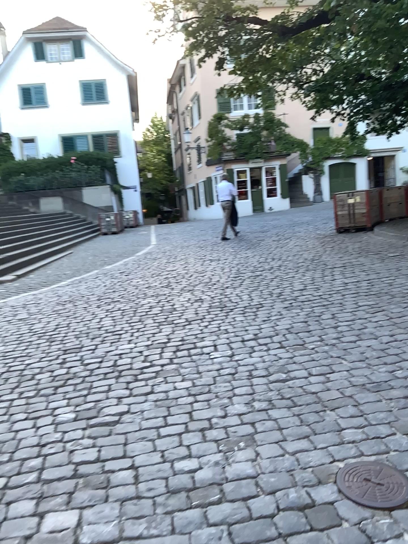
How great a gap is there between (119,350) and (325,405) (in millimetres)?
1981

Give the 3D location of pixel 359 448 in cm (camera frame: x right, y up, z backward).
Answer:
(76, -89, -220)

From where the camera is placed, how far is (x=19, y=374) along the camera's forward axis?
3617 mm

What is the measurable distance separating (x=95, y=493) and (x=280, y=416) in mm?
1087

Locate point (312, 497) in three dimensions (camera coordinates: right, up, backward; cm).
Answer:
(46, -97, -189)

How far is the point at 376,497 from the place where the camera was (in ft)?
6.09

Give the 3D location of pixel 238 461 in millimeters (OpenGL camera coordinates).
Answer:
(169, -945, -2188)

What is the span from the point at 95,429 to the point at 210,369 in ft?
3.42

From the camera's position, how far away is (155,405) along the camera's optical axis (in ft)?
9.40

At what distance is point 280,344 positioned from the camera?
3779 millimetres

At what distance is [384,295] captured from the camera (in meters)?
4.84

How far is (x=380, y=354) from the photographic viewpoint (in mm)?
3340

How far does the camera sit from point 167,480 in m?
2.09

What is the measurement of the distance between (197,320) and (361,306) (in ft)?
5.47

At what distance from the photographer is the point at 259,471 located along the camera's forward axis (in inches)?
82.2

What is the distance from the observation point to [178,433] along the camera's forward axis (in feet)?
8.21

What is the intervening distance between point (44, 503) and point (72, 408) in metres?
0.94
